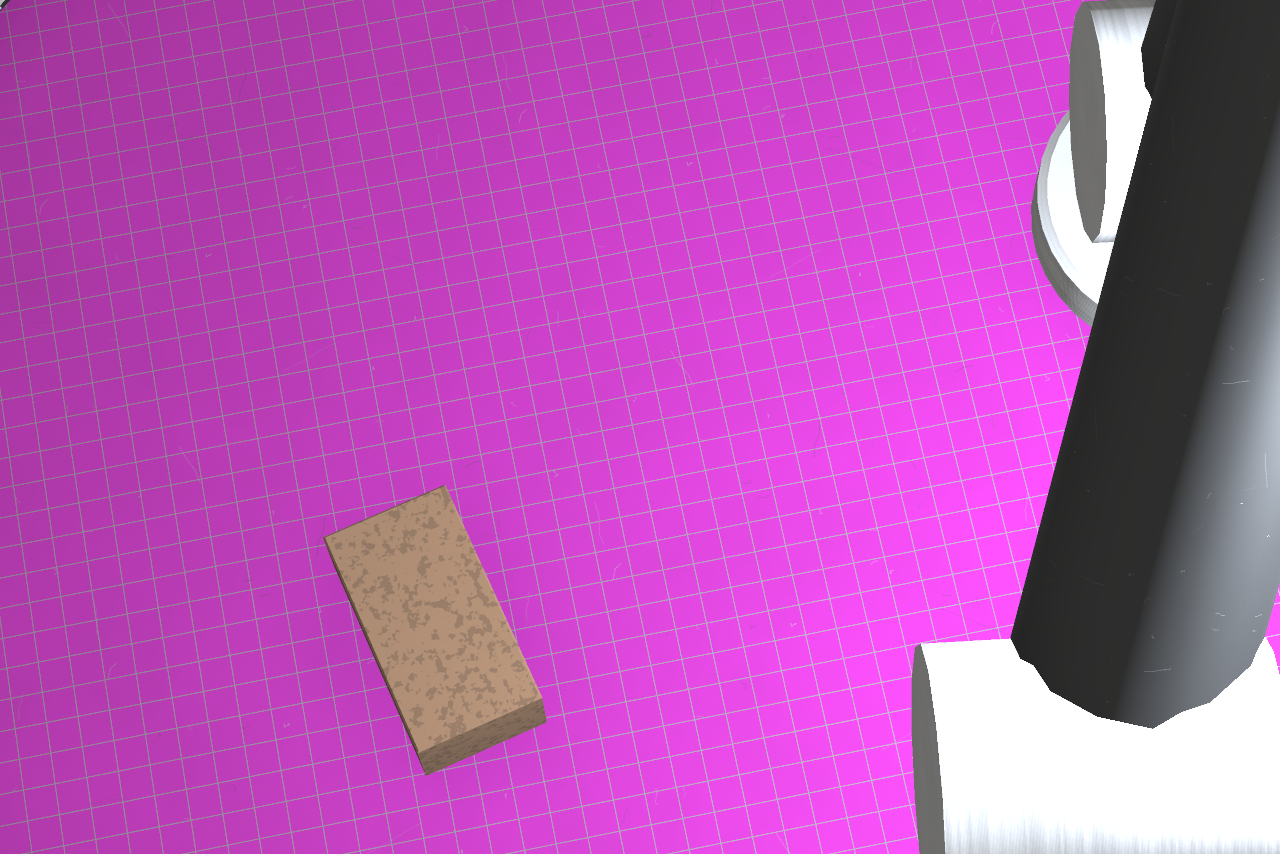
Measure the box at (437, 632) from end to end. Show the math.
Physical size ≈ 11.0 cm
Opposite edges: (384, 511), (488, 747)
Size in the image = √((488 - 384)² + (747 - 511)²) = 258 px
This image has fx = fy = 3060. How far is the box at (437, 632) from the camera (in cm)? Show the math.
Depth = focal length · physical size / size in the image = 3060 · 11.0 / 258 = 130.5 cm
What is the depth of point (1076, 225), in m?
1.353
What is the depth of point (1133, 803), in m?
0.937
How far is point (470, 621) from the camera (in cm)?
128.8
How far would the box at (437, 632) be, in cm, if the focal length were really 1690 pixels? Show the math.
Depth = focal length · physical size / size in the image = 1690 · 11.0 / 258 = 72.1 cm
